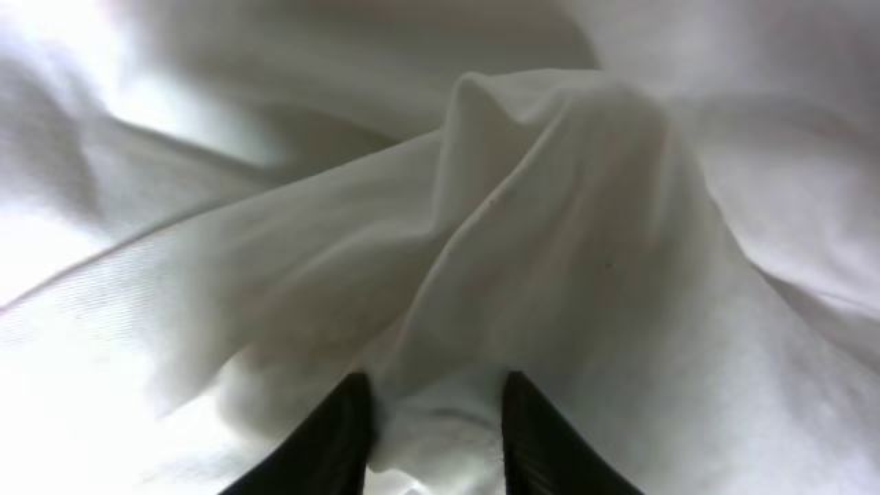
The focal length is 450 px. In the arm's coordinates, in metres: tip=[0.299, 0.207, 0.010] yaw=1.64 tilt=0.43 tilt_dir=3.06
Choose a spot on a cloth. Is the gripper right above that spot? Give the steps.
Cloth: pixel (437, 193)
Where the gripper would land: (431, 387)
Gap right in the image: about 0.001 m
Gap up in the image: about 0.048 m
Image right, in the arm's axes = (cos(yaw), sin(yaw)) = (cos(1.64), sin(1.64)) = (-0.069, 0.998)
Image up, in the arm's axes = (-sin(yaw), cos(yaw)) = (-0.998, -0.069)
Move = gap right * image right + gap up * image up = 0.001 * (-0.069, 0.998) + 0.048 * (-0.998, -0.069) = (-0.048, -0.002) m
New position = tip + move = (0.299, 0.207) + (-0.048, -0.002) = (0.251, 0.205) m
Length of the move = sqrt((-0.048)^2 + (-0.002)^2) = 0.048 m
Lined up (within 0.02 m)? 0.048 >= 0.02, so no
